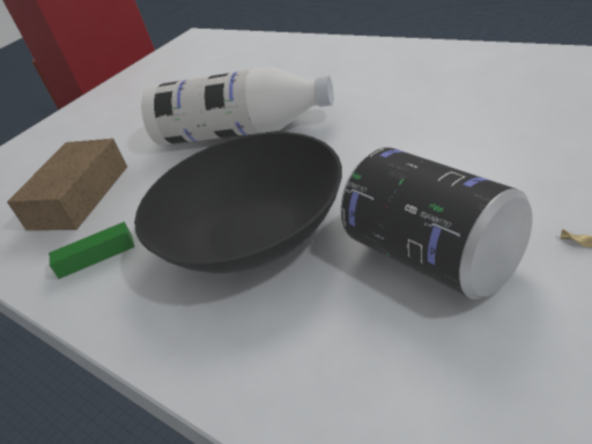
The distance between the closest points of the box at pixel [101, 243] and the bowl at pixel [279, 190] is 3.5cm.
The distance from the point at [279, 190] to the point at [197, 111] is 14.5cm.
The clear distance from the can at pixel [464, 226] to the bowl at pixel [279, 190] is 1.0cm.
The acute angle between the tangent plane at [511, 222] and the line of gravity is 0 deg.
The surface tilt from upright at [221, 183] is 46 deg.
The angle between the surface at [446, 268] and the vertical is 5 deg.
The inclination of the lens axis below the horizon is 37 deg.
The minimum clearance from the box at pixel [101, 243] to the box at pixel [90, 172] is 4.8cm.
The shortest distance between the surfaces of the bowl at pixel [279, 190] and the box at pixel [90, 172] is 10.4cm.
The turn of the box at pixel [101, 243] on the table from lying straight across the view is 21 deg.
